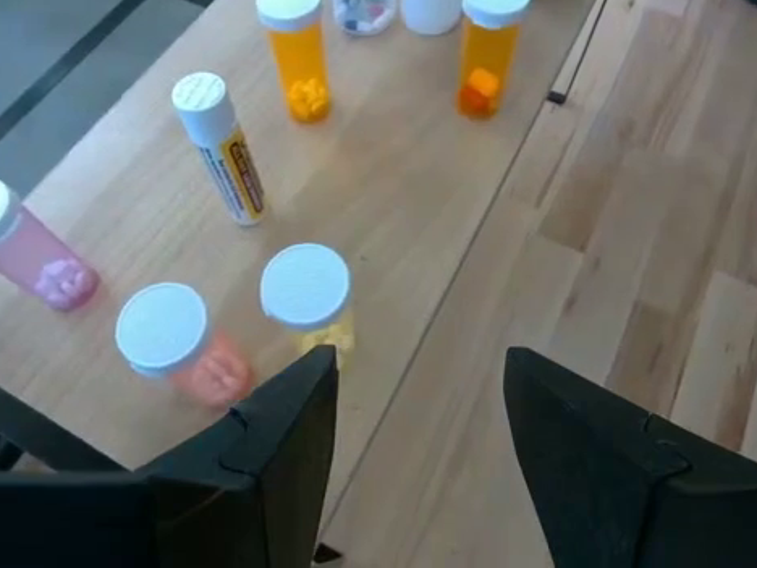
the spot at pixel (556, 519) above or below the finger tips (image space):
below
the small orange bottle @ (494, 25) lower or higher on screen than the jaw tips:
higher
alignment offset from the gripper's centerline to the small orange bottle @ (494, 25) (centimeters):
3.4 to the right; 8.0 up
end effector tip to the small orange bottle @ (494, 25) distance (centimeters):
16.0
